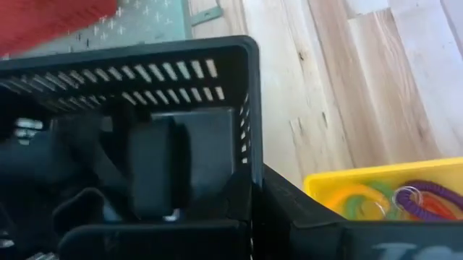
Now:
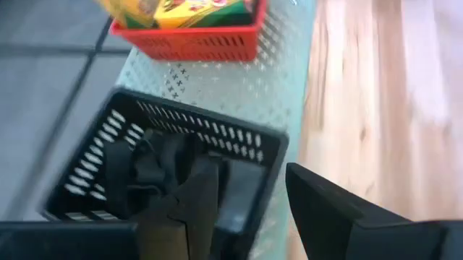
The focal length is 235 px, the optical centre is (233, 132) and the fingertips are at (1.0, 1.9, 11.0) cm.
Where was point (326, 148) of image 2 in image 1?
[265, 84]
